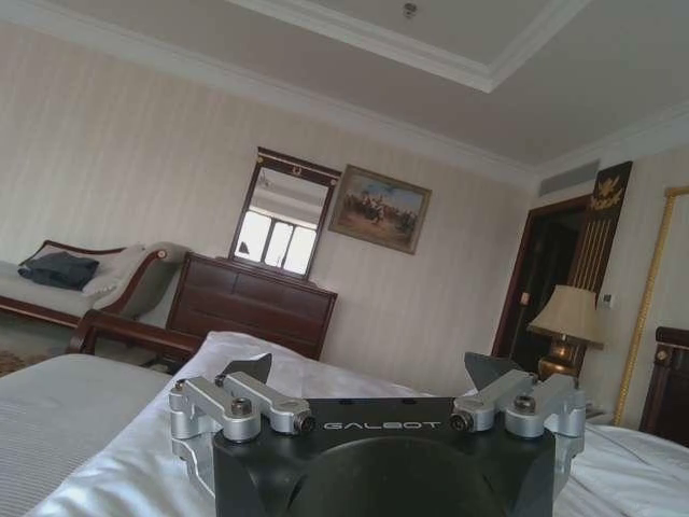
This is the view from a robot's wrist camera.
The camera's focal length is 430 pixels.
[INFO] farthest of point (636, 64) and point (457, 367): point (457, 367)
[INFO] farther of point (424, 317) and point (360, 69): point (424, 317)
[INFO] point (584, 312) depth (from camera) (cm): 249
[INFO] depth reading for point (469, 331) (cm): 386
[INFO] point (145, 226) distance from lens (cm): 351
